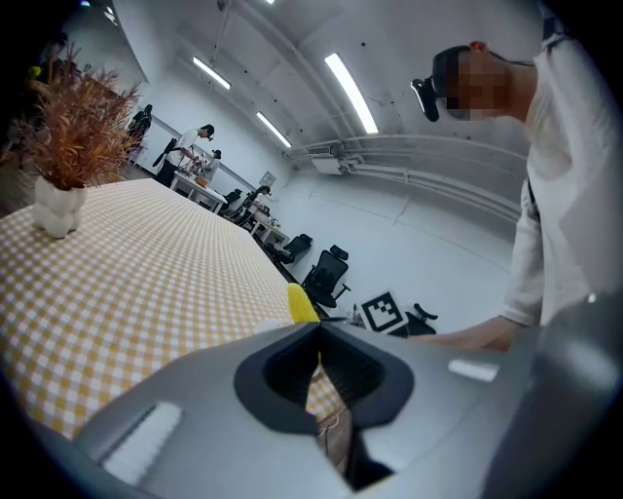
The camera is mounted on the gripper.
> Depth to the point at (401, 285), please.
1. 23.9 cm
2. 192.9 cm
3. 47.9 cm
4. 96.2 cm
2
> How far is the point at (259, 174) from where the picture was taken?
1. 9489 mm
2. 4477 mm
2
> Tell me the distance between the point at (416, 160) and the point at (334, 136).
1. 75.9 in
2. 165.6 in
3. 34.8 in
1
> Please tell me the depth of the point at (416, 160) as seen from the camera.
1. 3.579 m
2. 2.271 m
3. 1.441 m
2
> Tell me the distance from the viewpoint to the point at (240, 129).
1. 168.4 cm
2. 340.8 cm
2
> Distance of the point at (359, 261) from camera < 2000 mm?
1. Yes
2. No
2
